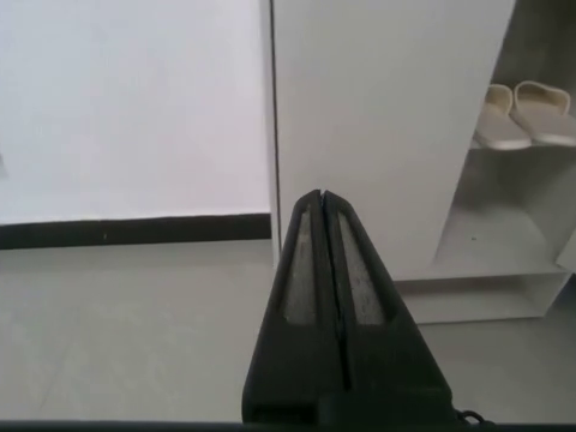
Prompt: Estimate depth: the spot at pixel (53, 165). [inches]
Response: 32.6 inches.

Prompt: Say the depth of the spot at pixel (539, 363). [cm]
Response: 74.5 centimeters.

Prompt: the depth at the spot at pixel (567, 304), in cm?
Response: 84.7 centimeters.

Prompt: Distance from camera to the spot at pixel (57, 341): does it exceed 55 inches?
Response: Nope.

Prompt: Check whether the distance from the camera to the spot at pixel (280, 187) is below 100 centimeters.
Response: Yep.

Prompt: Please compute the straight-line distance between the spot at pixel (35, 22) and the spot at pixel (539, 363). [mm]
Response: 1108 millimeters.

